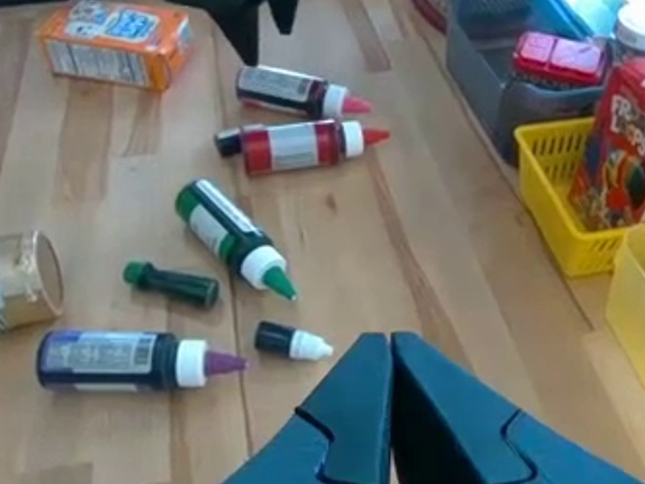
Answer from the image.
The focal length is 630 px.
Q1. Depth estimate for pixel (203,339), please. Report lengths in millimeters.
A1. 408

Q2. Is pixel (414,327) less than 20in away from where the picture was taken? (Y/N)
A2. Y

